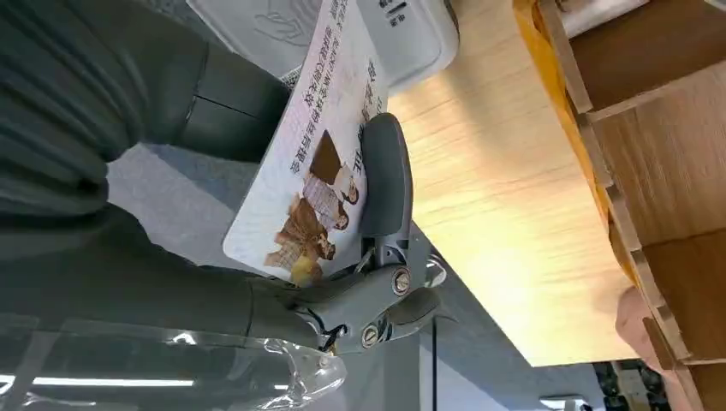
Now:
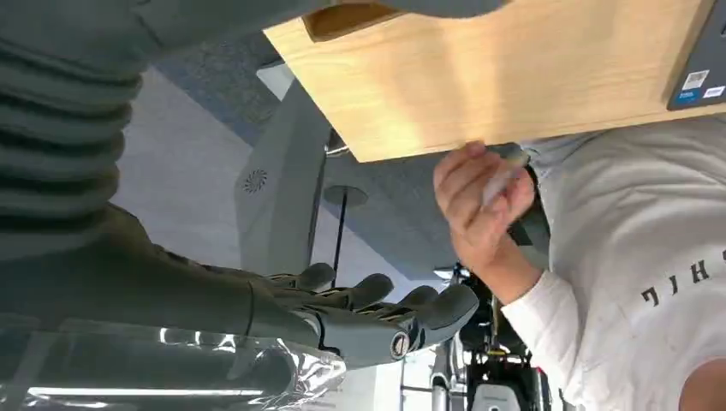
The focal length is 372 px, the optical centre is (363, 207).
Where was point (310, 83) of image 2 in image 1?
[497, 306]
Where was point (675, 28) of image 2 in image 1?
out of view
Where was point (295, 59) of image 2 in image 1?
[487, 288]
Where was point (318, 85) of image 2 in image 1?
[508, 307]
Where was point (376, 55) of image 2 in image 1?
[598, 280]
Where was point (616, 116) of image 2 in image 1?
out of view
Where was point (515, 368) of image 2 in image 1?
out of view
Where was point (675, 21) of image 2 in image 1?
out of view
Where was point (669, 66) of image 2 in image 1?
out of view
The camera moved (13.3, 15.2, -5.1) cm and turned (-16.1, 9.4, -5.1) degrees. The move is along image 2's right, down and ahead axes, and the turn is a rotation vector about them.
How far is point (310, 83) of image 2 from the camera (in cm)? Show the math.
Match in image 1: (497, 306)
Lens distortion: small
Without the rotation = (497, 306) rotated by (16.1, -9.4, 5.1) degrees = (424, 205)
Disparity in y = 205 - 83 = 122 px
Pixels from centre = 205 - 207 = -2 px
Depth = (focal length * move down - pixels from centre * move ahead) / disparity = (372 * 15.2 - (-2) * (-5.1)) / 122 = (5654.4 - 10.2) / 122 = 5644.2 / 122 = 46.3 cm
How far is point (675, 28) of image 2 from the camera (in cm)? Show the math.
Match in image 1: out of view, so can't triangulate
Depth: about 34.1 cm
